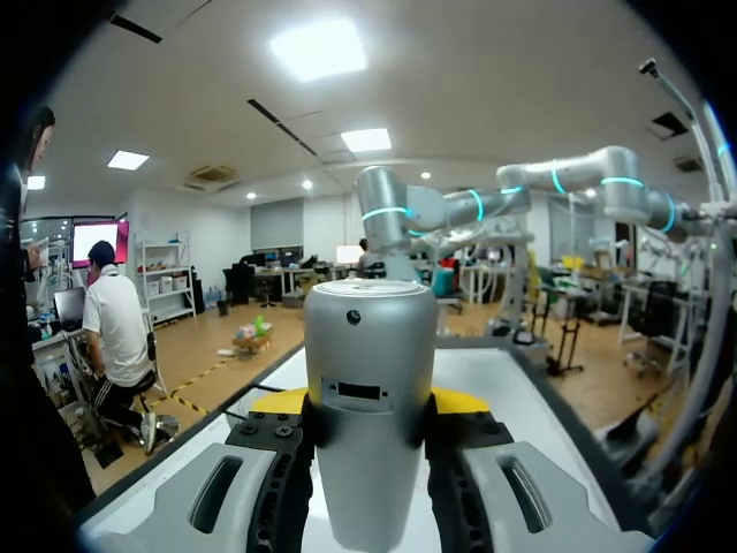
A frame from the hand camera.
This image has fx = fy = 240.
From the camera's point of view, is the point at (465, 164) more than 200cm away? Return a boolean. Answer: true
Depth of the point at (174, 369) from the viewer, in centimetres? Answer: Depth: 179.8cm.
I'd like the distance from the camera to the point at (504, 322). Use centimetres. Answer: About 213.0cm from the camera.
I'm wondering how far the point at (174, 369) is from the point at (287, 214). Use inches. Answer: 165.3in or so.
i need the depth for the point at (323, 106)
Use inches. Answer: 79.9in.
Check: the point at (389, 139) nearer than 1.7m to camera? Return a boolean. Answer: false
